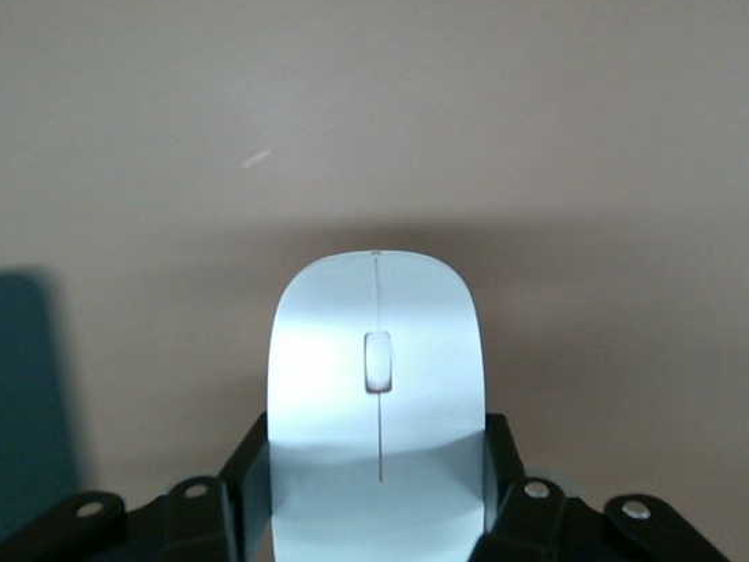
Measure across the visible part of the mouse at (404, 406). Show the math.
Physical size ≈ 5.7 cm
Edges: (267, 406), (484, 406)
Apparent size = 484 − 267 = 217 px
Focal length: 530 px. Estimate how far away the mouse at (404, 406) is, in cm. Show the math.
Distance = focal length × physical size / apparent size = 530 × 5.7 / 217 = 13.9 cm
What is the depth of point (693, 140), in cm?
22.9
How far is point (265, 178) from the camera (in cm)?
21.8
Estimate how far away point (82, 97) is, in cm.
20.8
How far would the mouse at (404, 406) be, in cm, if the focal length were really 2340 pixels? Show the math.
Distance = focal length × physical size / apparent size = 2340 × 5.7 / 217 = 61.5 cm
